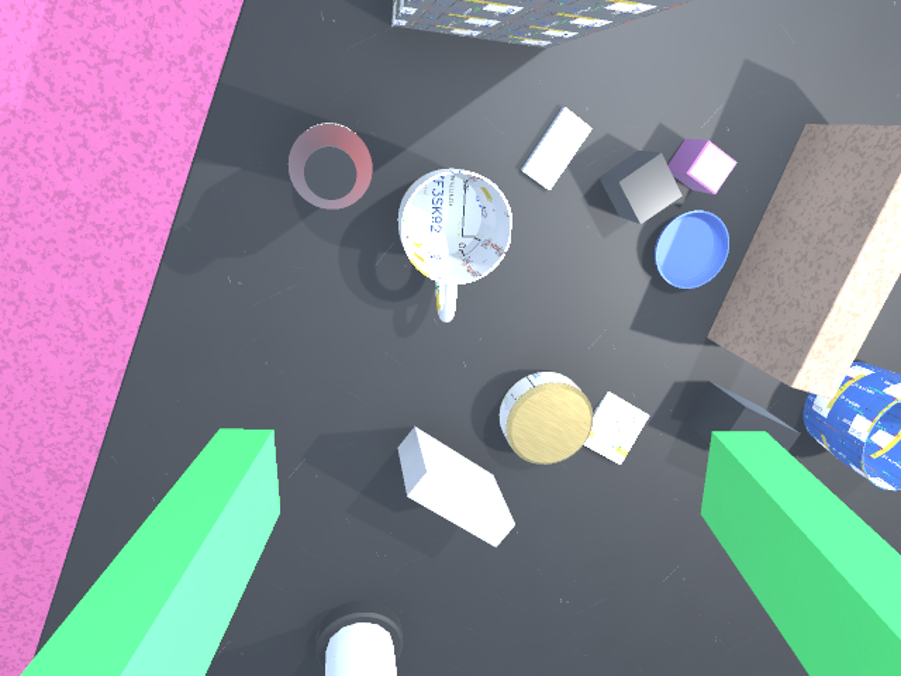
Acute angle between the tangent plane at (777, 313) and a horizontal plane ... 90°
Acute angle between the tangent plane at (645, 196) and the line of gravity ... 90°
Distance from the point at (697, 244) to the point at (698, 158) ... 9.2 centimetres
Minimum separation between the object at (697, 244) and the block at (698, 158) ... 1.6 centimetres
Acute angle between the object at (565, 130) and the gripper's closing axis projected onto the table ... 56°
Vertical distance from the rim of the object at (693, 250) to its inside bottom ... 1.3 centimetres
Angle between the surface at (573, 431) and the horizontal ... 0°
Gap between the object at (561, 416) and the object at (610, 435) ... 0.8 centimetres
